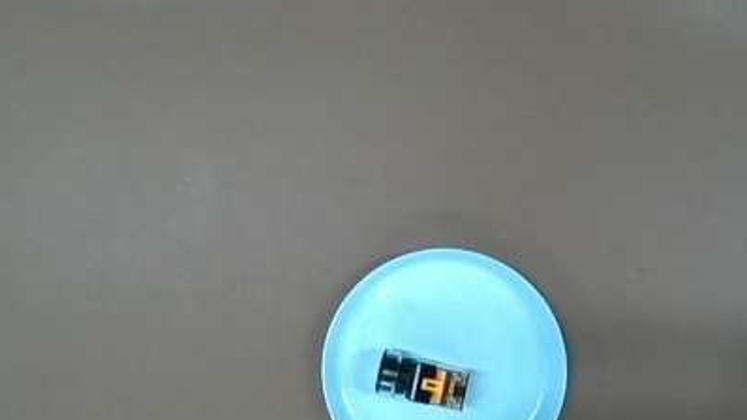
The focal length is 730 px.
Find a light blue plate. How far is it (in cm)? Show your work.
Position in the image: (451, 308)
Opposite edges: (321, 371), (565, 371)
Size in pixels = 565 - 321 = 244 px
Real size ≈ 18.7 cm
Depth = focal length · real size / size in pixels = 730 · 18.7 / 244 = 55.9 cm
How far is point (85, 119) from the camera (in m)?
0.589
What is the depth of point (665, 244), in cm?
56.9
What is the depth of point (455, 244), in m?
0.576
